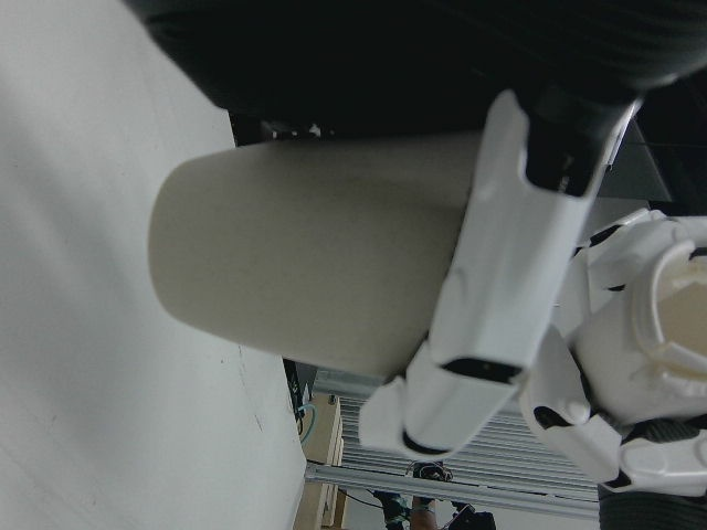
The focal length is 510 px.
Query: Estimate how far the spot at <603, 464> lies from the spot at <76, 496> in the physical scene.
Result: 13.8 inches
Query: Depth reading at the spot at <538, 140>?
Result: 2.8 inches
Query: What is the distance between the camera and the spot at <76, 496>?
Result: 14.4 inches
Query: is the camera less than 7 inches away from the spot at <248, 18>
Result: yes
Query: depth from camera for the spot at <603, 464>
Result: 7.8 inches
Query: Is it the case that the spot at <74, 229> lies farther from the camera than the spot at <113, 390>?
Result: no
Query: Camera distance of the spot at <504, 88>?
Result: 3.0 inches
